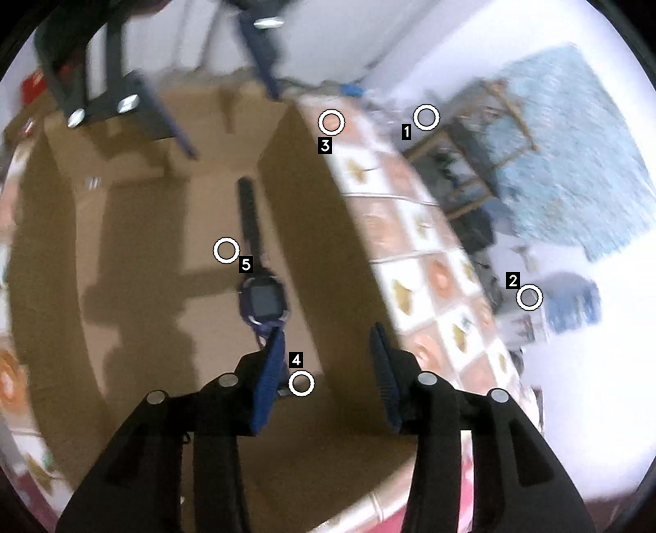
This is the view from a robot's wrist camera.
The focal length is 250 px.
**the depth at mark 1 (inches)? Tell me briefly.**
From the viewpoint of this photo, mark 1 is 50.3in away.

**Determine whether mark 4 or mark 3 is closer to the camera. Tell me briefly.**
Comparing mark 4 and mark 3, the smaller distance from the camera belongs to mark 4.

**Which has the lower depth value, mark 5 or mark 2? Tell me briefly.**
Mark 5 and mark 2 differ in depth, and the closer of them is mark 5.

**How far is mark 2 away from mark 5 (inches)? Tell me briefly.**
Mark 5 lies at a distance from mark 2 of about 68.0in.

